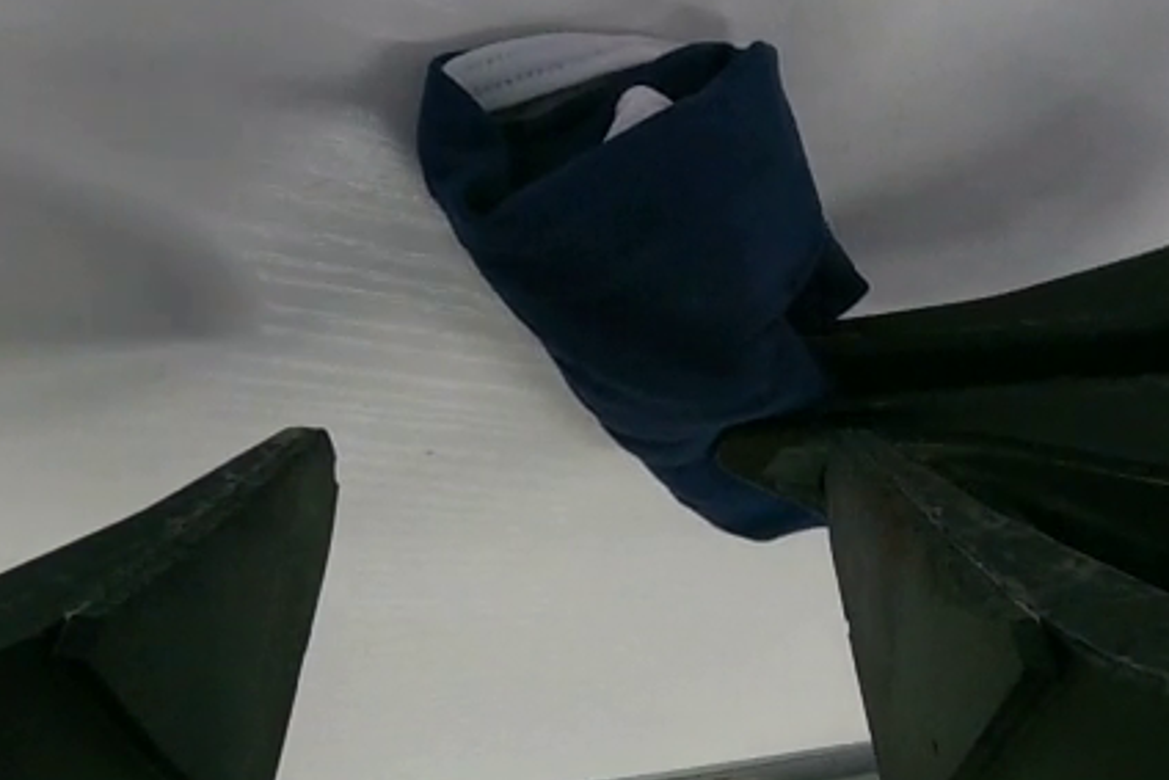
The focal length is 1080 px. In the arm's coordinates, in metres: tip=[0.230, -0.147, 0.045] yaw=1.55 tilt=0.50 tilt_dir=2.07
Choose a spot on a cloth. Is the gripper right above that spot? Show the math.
Cloth: at (621, 183)
Where the gripper would land: (482, 299)
Error right in the picture ≈ 0.016 m
Error up in the picture ≈ 0.028 m
Picture right, in the arm's axes = (cos(yaw), sin(yaw)) = (cos(1.55), sin(1.55)) = (0.021, 1.000)
Picture up, in the arm's axes = (-sin(yaw), cos(yaw)) = (-1.000, 0.021)
Move = error right · picture right + error up · picture up = 0.016 · (0.021, 1.000) + 0.028 · (-1.000, 0.021) = (-0.028, 0.017) m
Target = tip + move = (0.230, -0.147) + (-0.028, 0.017) = (0.202, -0.130) m
Distance to move = √((-0.028)² + 0.017²) = 0.033 m
Lined up (within 0.02 m)? 0.033 ≥ 0.02, so no
